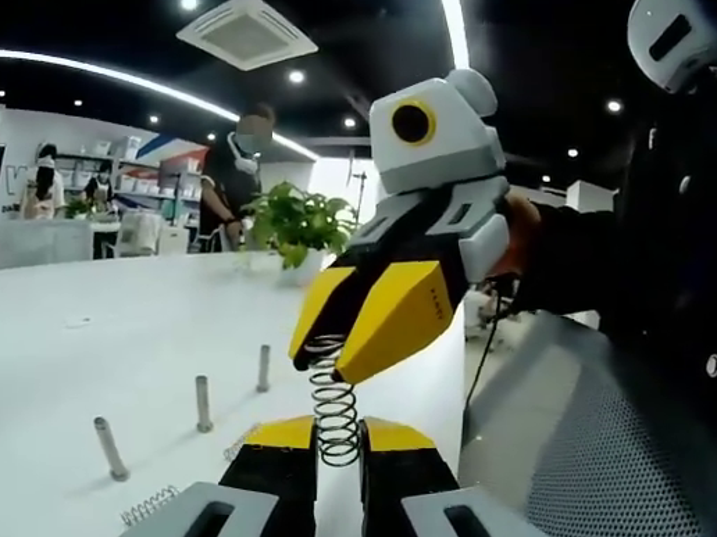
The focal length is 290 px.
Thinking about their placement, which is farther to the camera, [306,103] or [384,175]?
[306,103]

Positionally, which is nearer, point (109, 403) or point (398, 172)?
point (398, 172)

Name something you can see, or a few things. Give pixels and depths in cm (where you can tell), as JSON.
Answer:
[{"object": "spring", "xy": [335, 403]}, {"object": "pins", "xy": [202, 405], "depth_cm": 21.5}]

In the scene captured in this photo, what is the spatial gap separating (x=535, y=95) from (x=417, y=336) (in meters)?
3.740

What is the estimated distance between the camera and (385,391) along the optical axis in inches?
14.55

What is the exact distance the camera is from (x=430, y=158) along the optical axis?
0.528 ft

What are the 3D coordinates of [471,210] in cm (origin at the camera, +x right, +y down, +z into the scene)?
(5.3, -2.8, 12.9)

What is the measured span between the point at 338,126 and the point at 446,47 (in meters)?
2.714

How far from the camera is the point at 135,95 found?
120.98 inches

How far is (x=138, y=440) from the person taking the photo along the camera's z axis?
0.171 meters

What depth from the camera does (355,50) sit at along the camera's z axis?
8.421 feet

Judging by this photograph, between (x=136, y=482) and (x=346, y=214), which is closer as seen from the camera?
(x=136, y=482)

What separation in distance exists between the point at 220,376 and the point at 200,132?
5356mm

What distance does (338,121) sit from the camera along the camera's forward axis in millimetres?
4485

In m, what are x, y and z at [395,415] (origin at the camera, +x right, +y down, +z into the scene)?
(0.045, 0.173, 0.315)

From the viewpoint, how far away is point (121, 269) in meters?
0.714

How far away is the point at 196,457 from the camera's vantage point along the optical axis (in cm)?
18.3

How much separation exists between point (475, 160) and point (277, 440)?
162 millimetres
